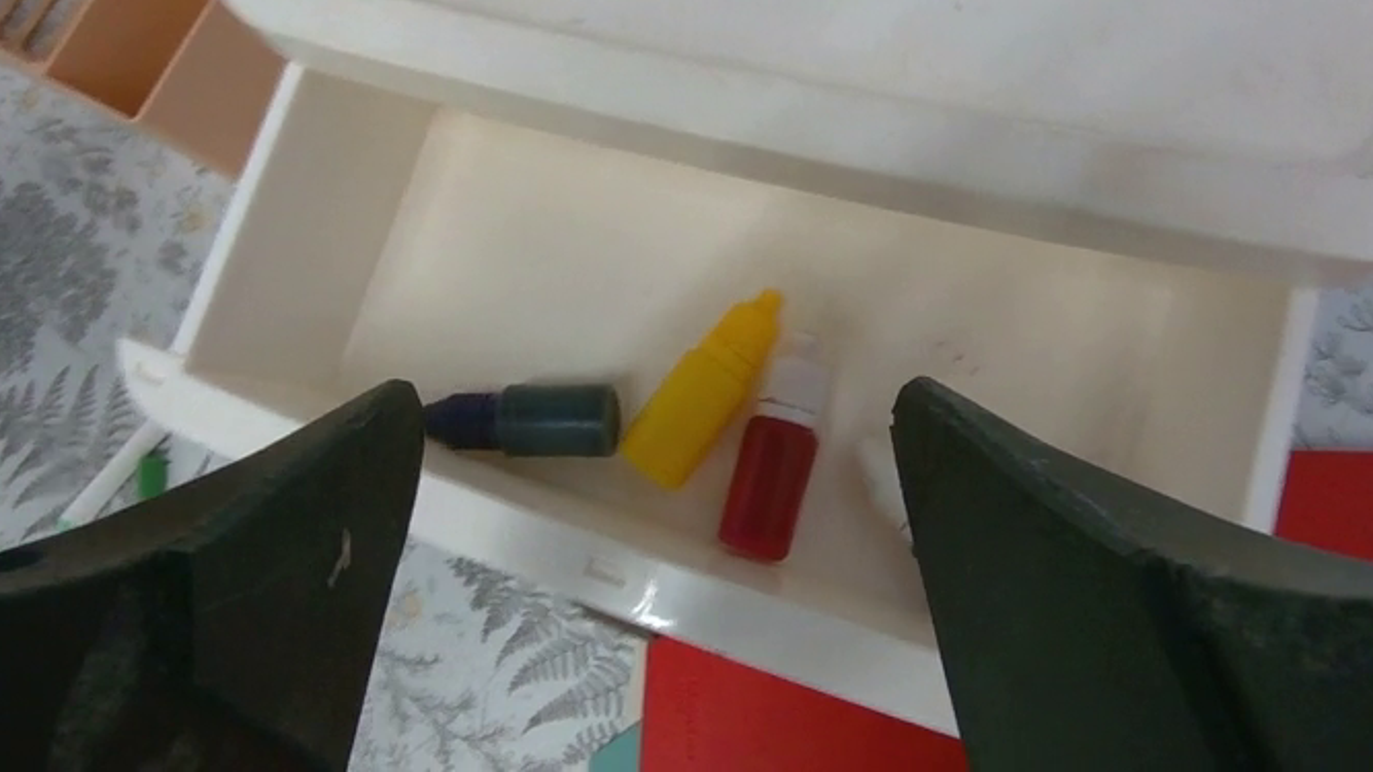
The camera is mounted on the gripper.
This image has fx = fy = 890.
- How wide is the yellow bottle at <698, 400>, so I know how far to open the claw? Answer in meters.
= 0.021
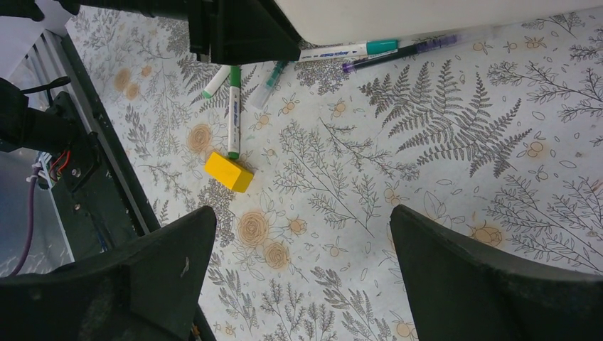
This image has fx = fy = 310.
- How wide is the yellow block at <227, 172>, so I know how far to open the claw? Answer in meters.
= 0.027
